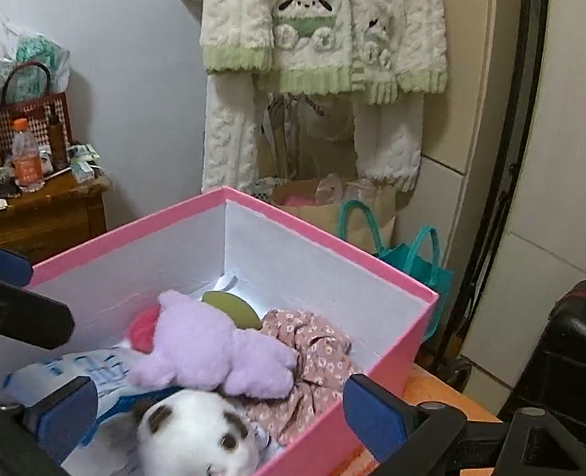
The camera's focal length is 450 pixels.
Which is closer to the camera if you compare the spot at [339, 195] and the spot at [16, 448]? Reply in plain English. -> The spot at [16, 448], by the look of it.
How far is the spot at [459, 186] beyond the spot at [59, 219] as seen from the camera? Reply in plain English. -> by 0.16 m
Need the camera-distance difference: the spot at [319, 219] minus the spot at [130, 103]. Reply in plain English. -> Something like -0.25 m.
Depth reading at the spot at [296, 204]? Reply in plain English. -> About 1.17 m.
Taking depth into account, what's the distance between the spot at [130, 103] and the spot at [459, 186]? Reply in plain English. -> About 0.98 m.
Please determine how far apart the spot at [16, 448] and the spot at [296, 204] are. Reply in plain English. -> 1.12 m or so.
